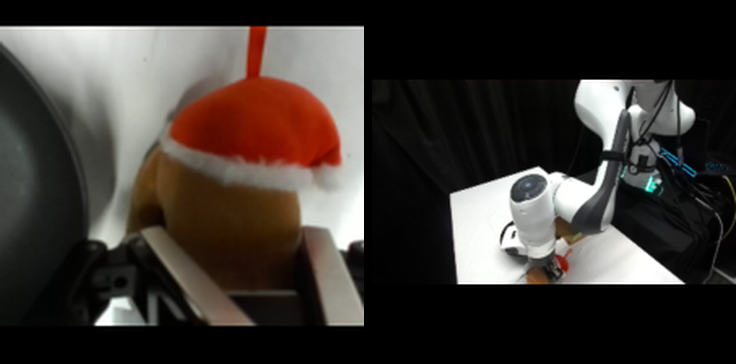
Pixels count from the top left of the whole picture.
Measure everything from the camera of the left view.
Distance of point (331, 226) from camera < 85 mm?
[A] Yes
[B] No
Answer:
B
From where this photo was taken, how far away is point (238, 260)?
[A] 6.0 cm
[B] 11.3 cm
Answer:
B
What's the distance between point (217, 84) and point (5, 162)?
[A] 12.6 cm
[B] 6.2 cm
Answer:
A
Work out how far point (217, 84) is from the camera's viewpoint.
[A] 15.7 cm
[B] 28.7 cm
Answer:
A
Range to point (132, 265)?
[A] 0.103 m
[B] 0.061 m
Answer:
A
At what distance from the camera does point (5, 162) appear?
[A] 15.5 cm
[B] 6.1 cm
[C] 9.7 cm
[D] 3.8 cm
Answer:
A
